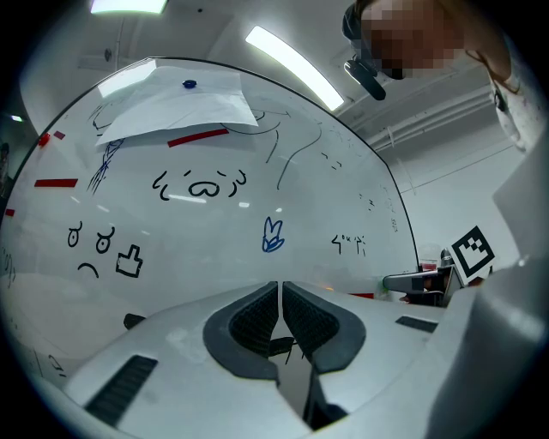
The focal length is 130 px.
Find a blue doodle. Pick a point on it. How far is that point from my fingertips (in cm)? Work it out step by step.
Where the fingertips would meet: pixel (284, 278), depth ≈ 11.0 cm
Blue doodle: pixel (272, 235), depth ≈ 13.2 cm
Ahead = object depth - fingertip depth = 13.2 - 11.0 = 2.2 cm
Right of the fingertips ≈ -1.2 cm
Down from the fingertips ≈ -3.7 cm
Distance = sqrt(ahead^2 + right^2 + down^2) = sqrt(2.2^2 + (-1.2)^2 + (-3.7)^2) = 4.5 cm
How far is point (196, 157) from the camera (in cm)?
12.3
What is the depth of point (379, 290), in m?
0.18
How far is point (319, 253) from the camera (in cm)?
15.1
